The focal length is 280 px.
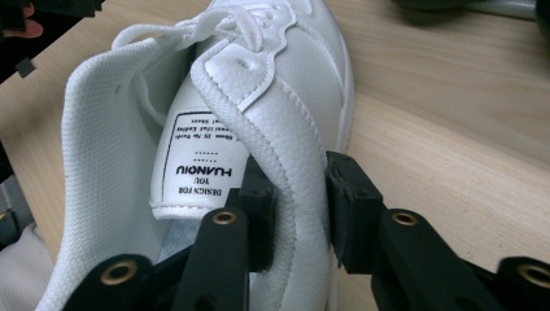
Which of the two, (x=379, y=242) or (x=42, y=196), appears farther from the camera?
(x=42, y=196)

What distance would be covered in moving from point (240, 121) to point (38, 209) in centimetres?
23.8

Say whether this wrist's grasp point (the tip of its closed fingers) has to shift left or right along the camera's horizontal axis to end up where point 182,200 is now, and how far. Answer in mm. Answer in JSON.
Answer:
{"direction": "left", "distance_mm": 40}

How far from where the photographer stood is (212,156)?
0.10 metres

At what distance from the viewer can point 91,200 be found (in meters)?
0.09

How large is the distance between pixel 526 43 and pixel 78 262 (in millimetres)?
253

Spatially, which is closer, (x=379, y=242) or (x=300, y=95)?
(x=379, y=242)

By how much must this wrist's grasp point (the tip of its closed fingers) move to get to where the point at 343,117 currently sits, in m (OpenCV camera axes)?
(0.031, -0.029, 0.052)

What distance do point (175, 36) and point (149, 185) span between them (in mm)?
63

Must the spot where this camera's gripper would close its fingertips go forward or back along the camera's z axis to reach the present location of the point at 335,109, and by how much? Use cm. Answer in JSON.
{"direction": "forward", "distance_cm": 4.2}

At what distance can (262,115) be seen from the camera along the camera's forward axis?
85 millimetres

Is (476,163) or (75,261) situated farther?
(476,163)

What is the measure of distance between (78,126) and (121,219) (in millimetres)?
37

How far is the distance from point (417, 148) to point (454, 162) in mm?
20

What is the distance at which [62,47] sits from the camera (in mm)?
372

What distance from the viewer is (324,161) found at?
3.81 inches

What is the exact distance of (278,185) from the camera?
0.08 metres

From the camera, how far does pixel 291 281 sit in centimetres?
8.2

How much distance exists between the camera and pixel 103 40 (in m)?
0.35

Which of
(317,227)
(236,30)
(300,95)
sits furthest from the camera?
(236,30)

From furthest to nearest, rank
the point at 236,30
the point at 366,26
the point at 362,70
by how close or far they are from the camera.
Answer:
the point at 366,26 → the point at 362,70 → the point at 236,30

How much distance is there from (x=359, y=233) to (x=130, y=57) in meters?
0.09

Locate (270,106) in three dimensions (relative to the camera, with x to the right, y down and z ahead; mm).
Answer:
(-1, -15, 87)

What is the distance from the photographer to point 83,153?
8.9cm

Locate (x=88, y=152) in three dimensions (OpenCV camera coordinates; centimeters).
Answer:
(-5.9, -0.1, 8.9)

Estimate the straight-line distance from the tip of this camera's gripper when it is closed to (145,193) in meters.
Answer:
0.07

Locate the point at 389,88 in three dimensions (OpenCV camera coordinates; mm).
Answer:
(76, -44, 184)
